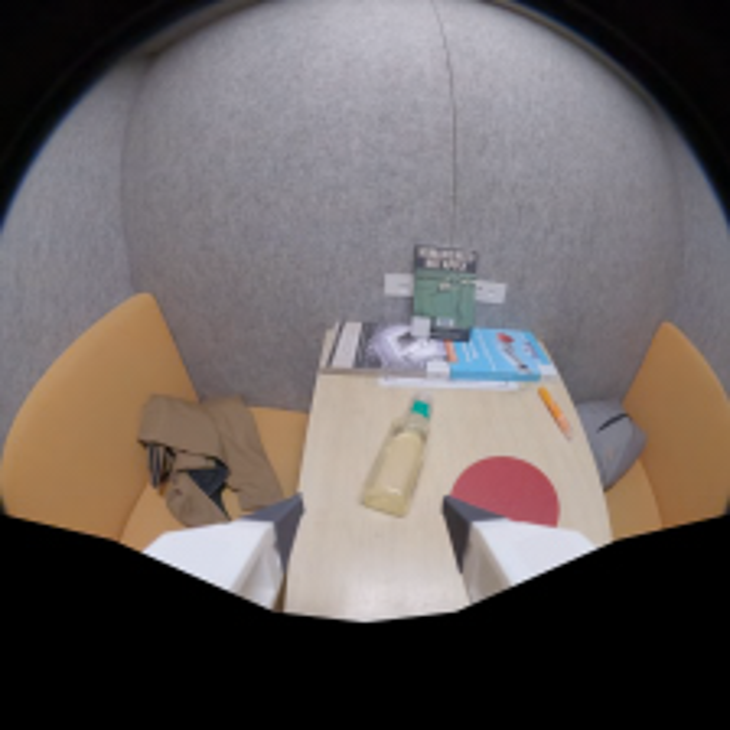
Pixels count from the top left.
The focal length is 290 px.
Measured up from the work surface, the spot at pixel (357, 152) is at 17.1 inches.
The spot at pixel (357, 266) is 6.6 inches above the work surface.
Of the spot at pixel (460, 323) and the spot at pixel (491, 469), the spot at pixel (460, 323) is higher.
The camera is 14.4 inches above the work surface.
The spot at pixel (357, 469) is 0.0 inches above the work surface.
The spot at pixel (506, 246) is 9.5 inches above the work surface.
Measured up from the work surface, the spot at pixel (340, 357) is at 0.9 inches.
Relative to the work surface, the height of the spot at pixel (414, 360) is 0.9 inches.
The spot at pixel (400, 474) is 1.9 inches above the work surface.
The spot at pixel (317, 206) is 12.3 inches above the work surface.
